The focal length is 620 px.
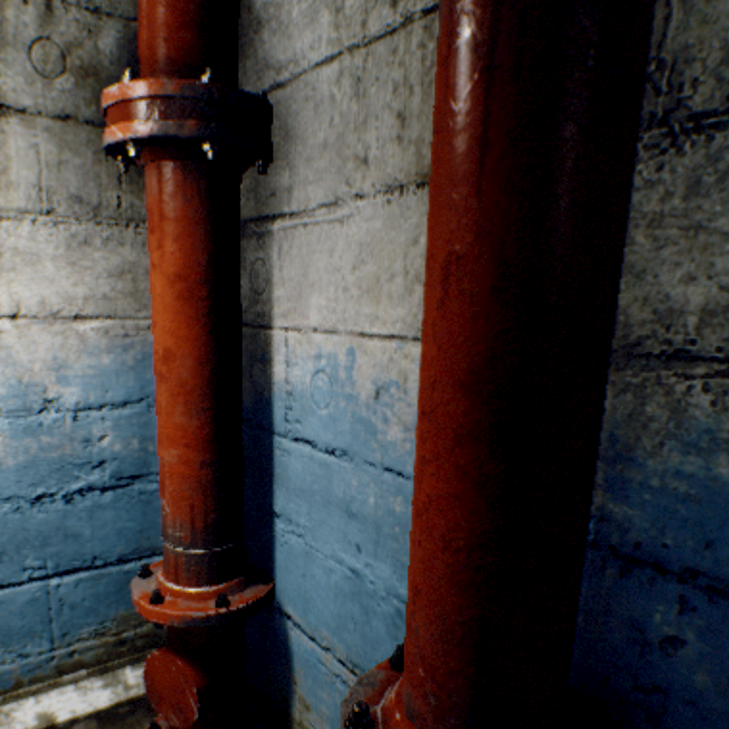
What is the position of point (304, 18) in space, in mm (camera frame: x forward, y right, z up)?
(1709, -159, 860)

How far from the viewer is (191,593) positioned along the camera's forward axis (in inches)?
73.8

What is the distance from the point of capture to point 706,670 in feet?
3.12

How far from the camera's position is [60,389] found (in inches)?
88.1

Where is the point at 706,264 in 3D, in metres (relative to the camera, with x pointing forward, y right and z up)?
(0.97, 0.50, 0.14)

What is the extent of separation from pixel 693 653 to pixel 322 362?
114cm

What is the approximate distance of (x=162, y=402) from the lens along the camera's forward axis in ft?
6.17

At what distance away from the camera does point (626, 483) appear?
41.8 inches

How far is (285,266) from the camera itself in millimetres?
1907

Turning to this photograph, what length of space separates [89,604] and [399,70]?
2.19 meters

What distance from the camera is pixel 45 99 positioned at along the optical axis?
2.14 meters

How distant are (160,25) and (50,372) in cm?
119

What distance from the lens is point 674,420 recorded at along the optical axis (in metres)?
1.00

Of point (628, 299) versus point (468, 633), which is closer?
point (468, 633)

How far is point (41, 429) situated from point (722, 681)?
7.16 feet

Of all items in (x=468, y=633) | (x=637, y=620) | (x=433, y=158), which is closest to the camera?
(x=468, y=633)

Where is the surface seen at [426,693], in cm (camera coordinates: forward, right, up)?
(92, 10, -53)

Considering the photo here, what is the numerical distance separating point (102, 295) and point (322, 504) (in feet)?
3.95

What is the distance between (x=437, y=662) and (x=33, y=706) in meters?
2.10

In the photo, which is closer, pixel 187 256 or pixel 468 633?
pixel 468 633

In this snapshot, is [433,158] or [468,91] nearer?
[468,91]

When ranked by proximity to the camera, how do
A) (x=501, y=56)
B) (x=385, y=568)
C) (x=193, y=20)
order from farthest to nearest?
(x=193, y=20) > (x=385, y=568) > (x=501, y=56)

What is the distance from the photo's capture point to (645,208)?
3.43ft
